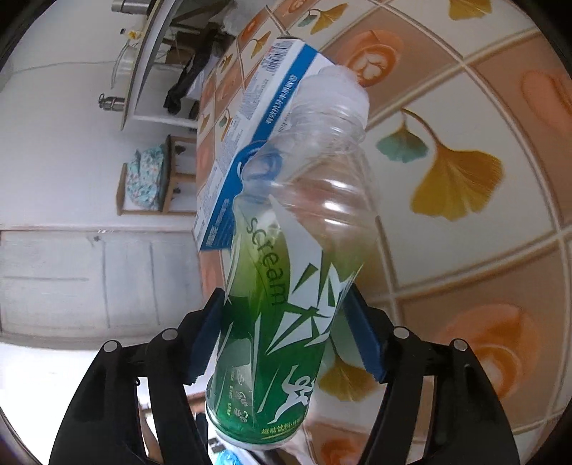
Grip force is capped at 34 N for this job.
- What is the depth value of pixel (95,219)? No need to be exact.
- 1.14 m
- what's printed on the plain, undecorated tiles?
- The tiles aren't plain, they're decorated with things like ginkgo leaves.
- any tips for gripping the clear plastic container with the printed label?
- Squeeze gently, keep it upright
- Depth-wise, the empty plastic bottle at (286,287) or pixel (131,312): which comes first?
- The empty plastic bottle at (286,287)
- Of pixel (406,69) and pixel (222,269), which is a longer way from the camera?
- Pixel (222,269)
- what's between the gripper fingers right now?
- a green and clear bottle
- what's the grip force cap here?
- 34 N
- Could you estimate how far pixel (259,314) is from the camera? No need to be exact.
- 0.08 m
